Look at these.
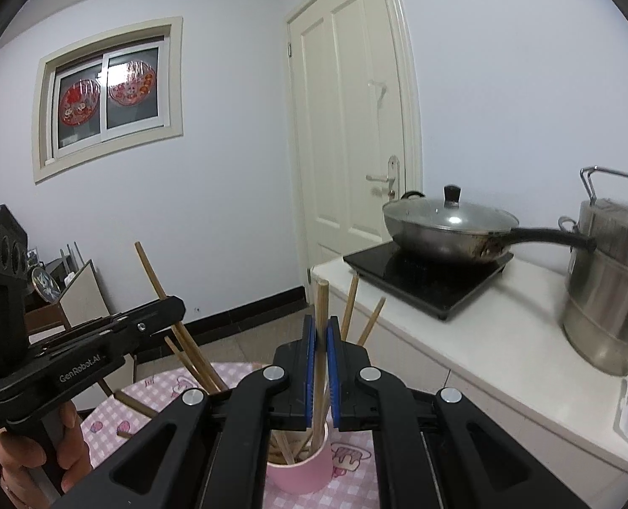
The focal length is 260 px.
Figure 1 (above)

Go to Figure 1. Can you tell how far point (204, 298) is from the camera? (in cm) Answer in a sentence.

Point (204, 298) lies at roughly 158.5 centimetres from the camera.

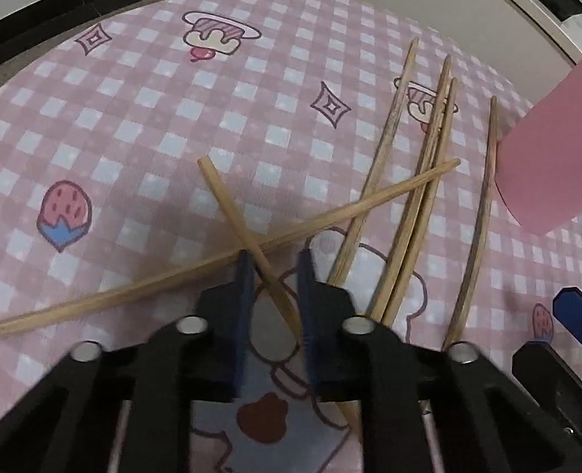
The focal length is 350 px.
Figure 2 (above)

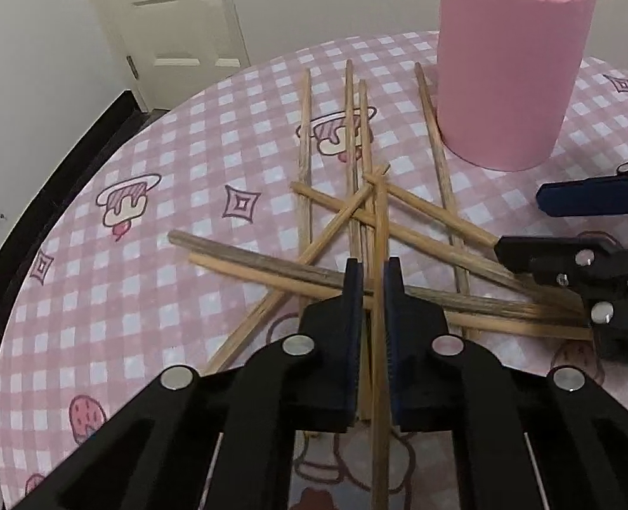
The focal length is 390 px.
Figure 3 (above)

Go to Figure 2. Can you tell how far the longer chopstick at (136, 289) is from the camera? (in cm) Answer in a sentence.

The depth of the longer chopstick at (136, 289) is 12.4 centimetres.

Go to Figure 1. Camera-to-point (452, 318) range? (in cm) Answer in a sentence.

The estimated depth of point (452, 318) from the camera is 39.8 centimetres.

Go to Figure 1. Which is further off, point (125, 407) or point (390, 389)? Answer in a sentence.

Seen from the camera, of point (125, 407) and point (390, 389) the further one is point (125, 407).

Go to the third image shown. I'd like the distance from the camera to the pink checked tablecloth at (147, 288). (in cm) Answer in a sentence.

The distance from the camera to the pink checked tablecloth at (147, 288) comes out to 20.3 centimetres.

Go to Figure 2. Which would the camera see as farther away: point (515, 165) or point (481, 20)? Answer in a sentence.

Of point (515, 165) and point (481, 20), the one farther from the camera is point (481, 20).

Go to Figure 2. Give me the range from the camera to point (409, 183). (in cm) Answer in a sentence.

From where the picture was taken, point (409, 183) is about 17.9 centimetres away.

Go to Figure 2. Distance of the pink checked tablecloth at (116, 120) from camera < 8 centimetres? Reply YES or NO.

NO

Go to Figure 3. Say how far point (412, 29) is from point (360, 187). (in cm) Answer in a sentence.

Between point (412, 29) and point (360, 187), the distance is 31.5 centimetres.

